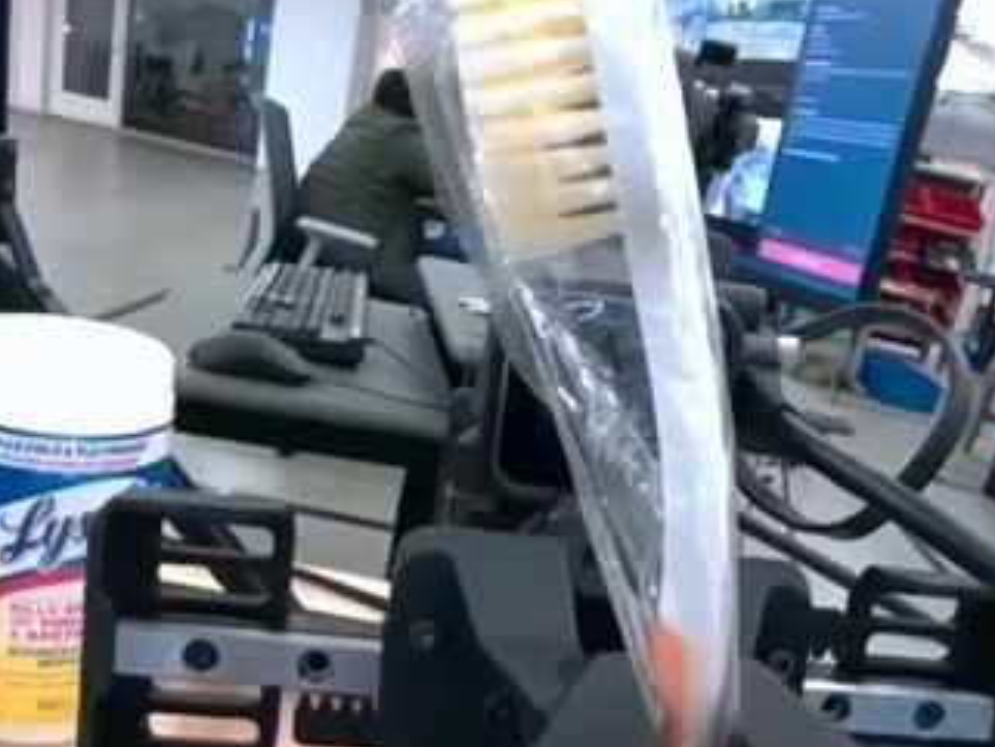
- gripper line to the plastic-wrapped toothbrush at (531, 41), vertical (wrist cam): 6.4 cm up
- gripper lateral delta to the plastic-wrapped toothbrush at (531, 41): 1.5 cm left
